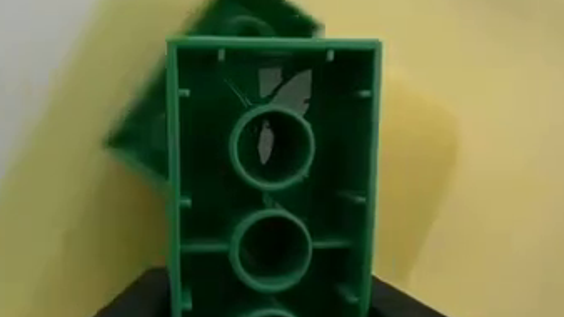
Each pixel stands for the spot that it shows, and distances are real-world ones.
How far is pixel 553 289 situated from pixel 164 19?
0.502 ft

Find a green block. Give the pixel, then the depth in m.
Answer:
(272,226), 0.092 m

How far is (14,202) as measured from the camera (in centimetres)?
15.4

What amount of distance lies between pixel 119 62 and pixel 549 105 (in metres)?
0.142

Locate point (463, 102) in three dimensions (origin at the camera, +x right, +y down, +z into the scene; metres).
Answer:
(0.057, -0.018, 0.185)

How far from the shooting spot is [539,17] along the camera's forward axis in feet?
0.648

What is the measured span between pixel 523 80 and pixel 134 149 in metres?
0.130

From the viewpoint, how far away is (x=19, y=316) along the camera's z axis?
0.490 ft

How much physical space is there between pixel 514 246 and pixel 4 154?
0.535 feet

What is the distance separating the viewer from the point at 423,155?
0.593 ft

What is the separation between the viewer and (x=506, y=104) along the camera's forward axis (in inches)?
7.43

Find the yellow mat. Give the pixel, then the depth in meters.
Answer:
(519, 159), 0.187 meters

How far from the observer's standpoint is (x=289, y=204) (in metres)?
0.096

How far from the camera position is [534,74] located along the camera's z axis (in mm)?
194

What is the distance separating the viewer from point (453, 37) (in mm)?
188

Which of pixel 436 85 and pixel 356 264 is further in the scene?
pixel 436 85

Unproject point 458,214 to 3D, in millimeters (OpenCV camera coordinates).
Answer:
(55, 18, 180)

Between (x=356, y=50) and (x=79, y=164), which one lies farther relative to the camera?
(x=79, y=164)

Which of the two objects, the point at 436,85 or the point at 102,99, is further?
the point at 436,85
